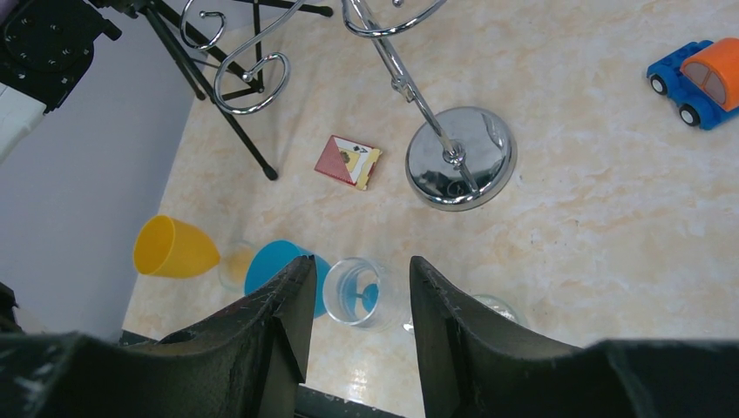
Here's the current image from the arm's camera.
Operator: I'm trying to figure out where the toy car is compared to the tips of the gripper fingers. Can you give me x, y, z in cm? The axes follow the camera: x right, y down, z forward.
Robot: (32.8, -15.6, 22.3)
Operator: Express the blue cup's location in a fingertip-centered frame whose axes match the camera (x right, y down, z forward). Units: cm.
Robot: (-9.1, 2.3, 25.4)
